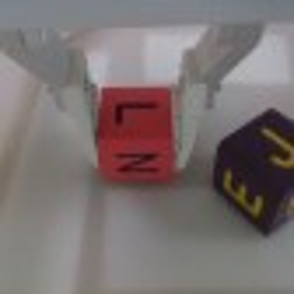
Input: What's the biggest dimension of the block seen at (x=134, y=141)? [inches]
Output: 1.8
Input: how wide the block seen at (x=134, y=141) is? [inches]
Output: 1.3
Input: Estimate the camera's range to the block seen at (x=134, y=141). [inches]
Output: 6.3
